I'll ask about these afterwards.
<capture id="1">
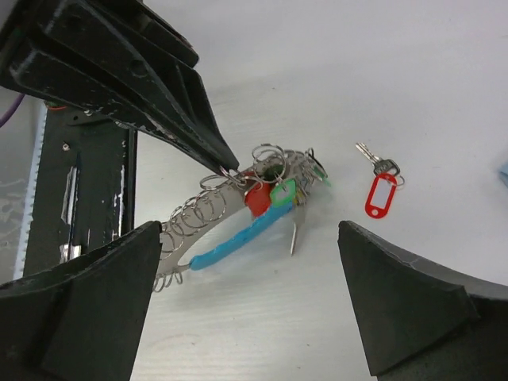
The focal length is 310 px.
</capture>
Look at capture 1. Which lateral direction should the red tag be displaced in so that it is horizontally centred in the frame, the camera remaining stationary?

left

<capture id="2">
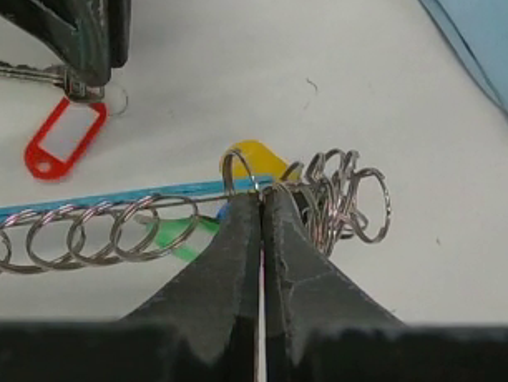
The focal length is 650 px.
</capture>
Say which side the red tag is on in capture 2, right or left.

left

